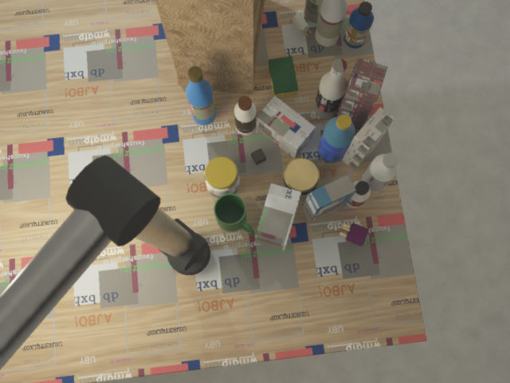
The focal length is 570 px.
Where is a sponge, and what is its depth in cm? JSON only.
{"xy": [283, 76], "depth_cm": 138.8}
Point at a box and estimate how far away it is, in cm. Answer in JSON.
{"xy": [362, 91], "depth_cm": 119.7}
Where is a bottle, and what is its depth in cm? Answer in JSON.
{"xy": [358, 25], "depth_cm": 134.0}
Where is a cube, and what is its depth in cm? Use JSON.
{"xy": [258, 156], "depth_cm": 134.4}
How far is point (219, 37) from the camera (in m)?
1.147
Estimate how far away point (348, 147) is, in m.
1.294
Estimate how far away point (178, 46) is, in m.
1.205
